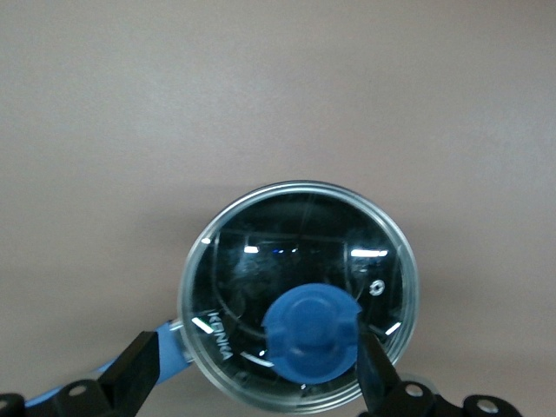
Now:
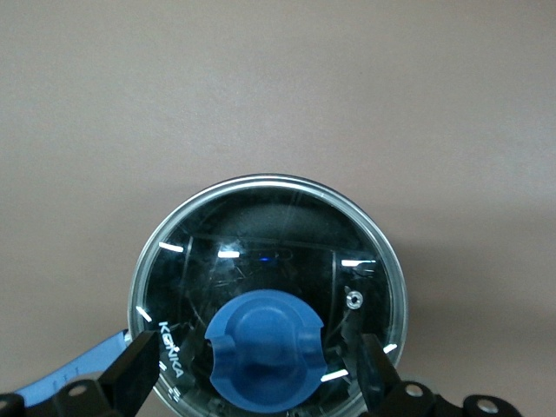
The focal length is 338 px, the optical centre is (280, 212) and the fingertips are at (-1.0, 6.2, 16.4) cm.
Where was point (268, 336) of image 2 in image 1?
[312, 321]
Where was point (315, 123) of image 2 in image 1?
[328, 127]
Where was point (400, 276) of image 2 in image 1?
[415, 266]
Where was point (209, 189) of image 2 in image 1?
[246, 198]
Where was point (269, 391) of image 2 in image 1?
[314, 366]
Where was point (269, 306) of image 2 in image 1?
[313, 296]
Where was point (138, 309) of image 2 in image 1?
[189, 302]
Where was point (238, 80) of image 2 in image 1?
[257, 87]
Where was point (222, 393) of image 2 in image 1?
[278, 370]
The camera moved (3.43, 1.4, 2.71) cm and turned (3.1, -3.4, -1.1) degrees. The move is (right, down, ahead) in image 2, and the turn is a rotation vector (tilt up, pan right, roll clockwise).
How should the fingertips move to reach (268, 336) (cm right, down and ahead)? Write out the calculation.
Same point in image 1: (312, 321)
Lens distortion: small
Corrected for the turn = (312, 321) rotated by (-3.1, 3.4, 1.1) degrees = (331, 343)
Shift in x = 331 - 268 = 63 px
Pixels from centre = 331 - 280 = 51 px
Depth = (focal length * move right - pixels from centre * move ahead) / shift = (338 * 3.43 - 51 * 2.71) / 63 = (1159.34 - 138.21) / 63 = 1021.13 / 63 = 16.2 cm
Right of the camera = (x - centre x) * depth / focal length = (268 - 280) * 16.2 / 338 = -0.6 cm
Down from the camera = (y - centre y) * depth / focal length = (336 - 212) * 16.2 / 338 = 5.9 cm
From the fingertips = (right, down, depth) - fingertips = (-0.6, 5.9, 16.2) - (-1.0, 6.2, 16.4) = (0.4, -0.3, -0.2) cm
Is that point where the fingertips would close? yes
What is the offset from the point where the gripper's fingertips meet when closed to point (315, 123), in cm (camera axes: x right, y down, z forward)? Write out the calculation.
Same point in image 1: (328, 127)
Lens distortion: small
Corrected for the turn = (328, 127) rotated by (-3.1, 3.4, 1.1) degrees = (349, 147)
Shift in x = 349 - 315 = 34 px
Pixels from centre = 349 - 280 = 69 px
Depth = (focal length * move right - pixels from centre * move ahead) / shift = (338 * 3.43 - 69 * 2.71) / 34 = (1159.34 - 186.99) / 34 = 972.35 / 34 = 28.6 cm
Right of the camera = (x - centre x) * depth / focal length = (315 - 280) * 28.6 / 338 = 3.0 cm
Down from the camera = (y - centre y) * depth / focal length = (123 - 212) * 28.6 / 338 = -7.5 cm
From the fingertips = (right, down, depth) - fingertips = (3.0, -7.5, 28.6) - (-1.0, 6.2, 16.4) = (4.0, -13.7, 12.2) cm
Is that point where the fingertips would close? no
